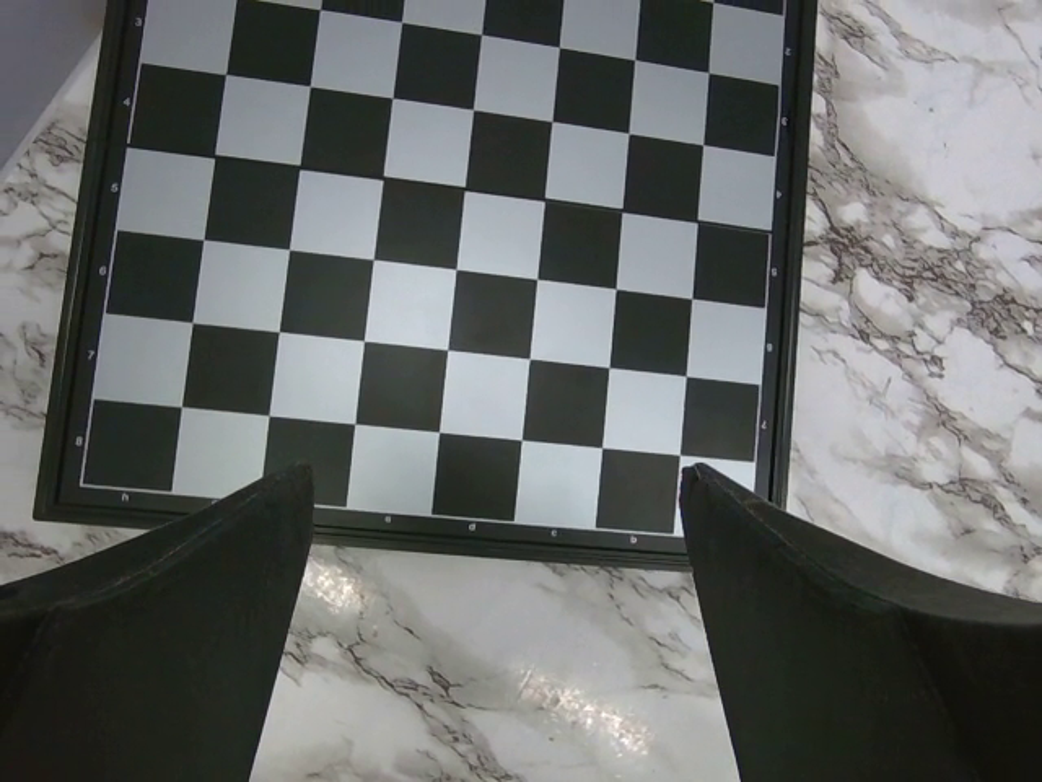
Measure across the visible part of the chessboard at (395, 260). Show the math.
True span ~ 31.2 cm
Endpoints: (77, 239), (793, 288)
Apparent span = sqrt((793 - 77)**2 + (288 - 239)**2) = 718 px
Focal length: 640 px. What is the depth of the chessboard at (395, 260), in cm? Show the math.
Depth = focal length * true span / apparent span = 640 * 31.2 / 718 = 27.8 cm
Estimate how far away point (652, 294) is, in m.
0.287
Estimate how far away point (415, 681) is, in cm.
28.6
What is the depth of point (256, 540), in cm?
11.7
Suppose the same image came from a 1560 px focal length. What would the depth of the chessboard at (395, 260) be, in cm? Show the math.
Depth = focal length * true span / apparent span = 1560 * 31.2 / 718 = 67.8 cm
